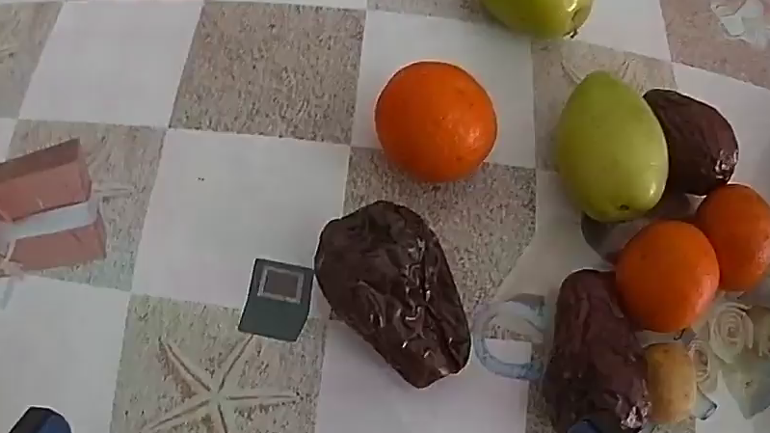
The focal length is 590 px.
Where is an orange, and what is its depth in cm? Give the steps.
Pixel: (435, 120)
Edge pixels: (391, 78), (478, 165)
Apparent size = sqrt((478 - 391)**2 + (165 - 78)**2) = 123 px
True size ~ 3.7 cm
Depth = focal length * true size / apparent size = 590 * 3.7 / 123 = 17.7 cm
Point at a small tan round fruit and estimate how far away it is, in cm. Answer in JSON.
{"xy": [670, 367], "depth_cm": 15.3}
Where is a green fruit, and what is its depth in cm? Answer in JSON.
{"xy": [611, 149], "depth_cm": 16.2}
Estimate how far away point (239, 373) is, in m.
0.178
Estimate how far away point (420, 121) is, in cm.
16.8
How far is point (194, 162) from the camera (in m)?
0.200
